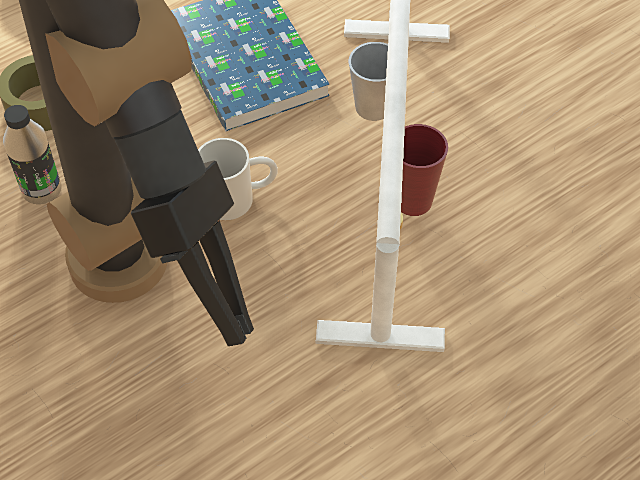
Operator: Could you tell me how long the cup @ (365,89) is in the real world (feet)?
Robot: 0.3 ft.
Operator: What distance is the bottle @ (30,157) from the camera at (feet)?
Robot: 4.7 ft.
